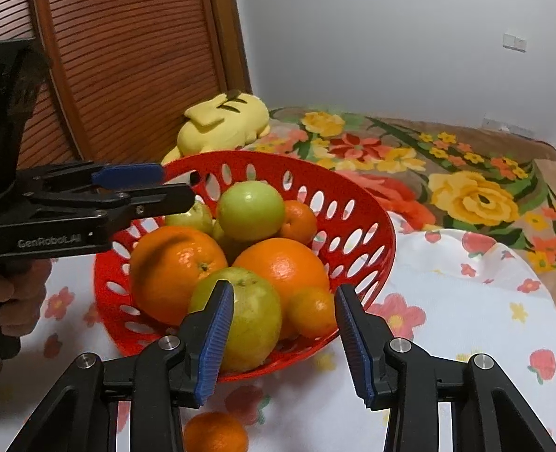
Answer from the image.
The spot at pixel (514, 185) appears at a camera distance of 735 mm.
The spot at pixel (447, 49) appears at a camera distance of 1321 mm.
The spot at pixel (333, 359) appears at a camera distance of 217 mm.
The spot at pixel (289, 148) appears at a camera distance of 1078 mm.
The spot at pixel (409, 64) appears at a camera distance of 1521 mm.
The spot at pixel (228, 139) appears at a camera distance of 981 mm.
In this image, the depth of the spot at pixel (161, 441) is roughly 45 mm.
